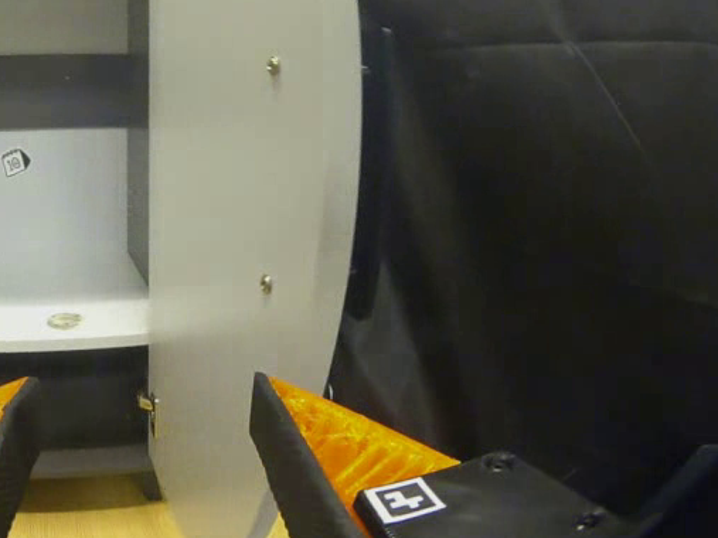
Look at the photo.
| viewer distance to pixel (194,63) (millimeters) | 227 |
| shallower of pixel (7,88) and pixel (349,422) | pixel (349,422) |
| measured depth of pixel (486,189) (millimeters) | 801 |
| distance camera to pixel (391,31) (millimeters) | 851 |
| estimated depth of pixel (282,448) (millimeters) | 121 |
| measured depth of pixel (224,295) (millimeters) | 231 |
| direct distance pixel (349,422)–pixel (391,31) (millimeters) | 939 |
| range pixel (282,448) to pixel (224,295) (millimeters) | 129 |
